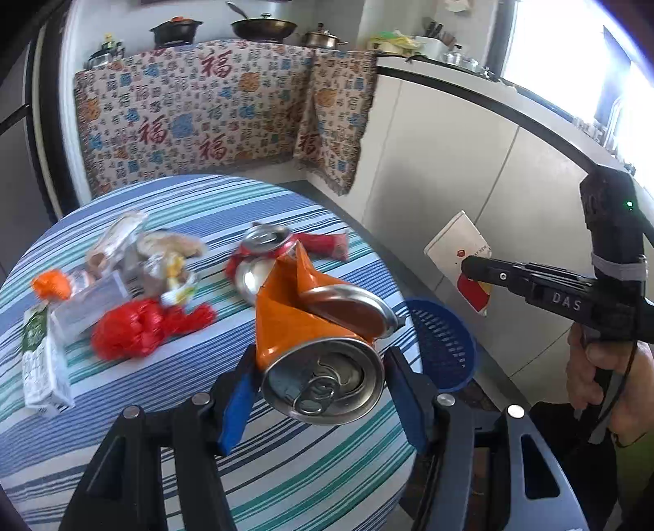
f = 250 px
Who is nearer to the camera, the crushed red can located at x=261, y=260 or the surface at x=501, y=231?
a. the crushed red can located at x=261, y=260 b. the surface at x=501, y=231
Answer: a
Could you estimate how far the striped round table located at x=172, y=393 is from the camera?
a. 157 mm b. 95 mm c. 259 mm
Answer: a
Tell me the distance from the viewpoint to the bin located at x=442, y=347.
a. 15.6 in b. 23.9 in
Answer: b
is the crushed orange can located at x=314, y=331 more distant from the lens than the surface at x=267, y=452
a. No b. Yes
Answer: a
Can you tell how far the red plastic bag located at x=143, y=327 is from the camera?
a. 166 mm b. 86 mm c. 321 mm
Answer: a
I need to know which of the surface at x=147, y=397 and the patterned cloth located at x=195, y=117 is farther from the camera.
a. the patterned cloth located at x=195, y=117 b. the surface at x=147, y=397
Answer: a
